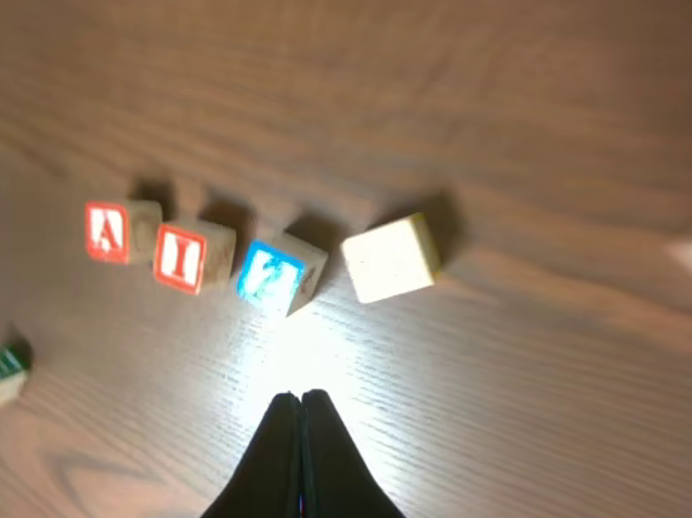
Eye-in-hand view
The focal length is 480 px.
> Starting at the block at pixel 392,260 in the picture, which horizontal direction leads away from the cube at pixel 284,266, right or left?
right
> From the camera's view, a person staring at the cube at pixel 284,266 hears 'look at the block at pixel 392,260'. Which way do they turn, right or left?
right
